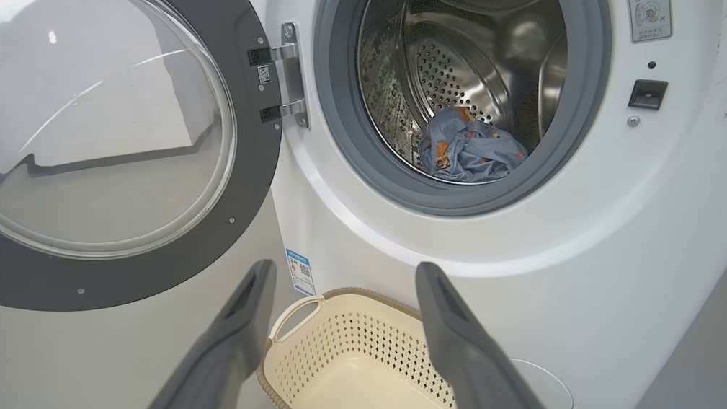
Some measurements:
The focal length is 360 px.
Question: At what distance from the camera does the point at (113,343) appear?
(A) 317 millimeters
(B) 636 millimeters
Answer: B

Question: Between the point at (274,134) and the point at (707,2), which is at greater depth?
(A) the point at (274,134)
(B) the point at (707,2)
Answer: A

Question: Which is more close to camera, the point at (175,290) or the point at (389,202)?
(A) the point at (389,202)
(B) the point at (175,290)
Answer: A

Question: Looking from the camera, how much further away is the point at (248,16) than the point at (594,15)?
(A) 239 millimeters
(B) 132 millimeters
Answer: B

Question: Distance from the point at (594,15) to the point at (113,343)?
(A) 436 millimeters
(B) 1706 millimeters
(C) 863 millimeters
(D) 221 millimeters
Answer: C

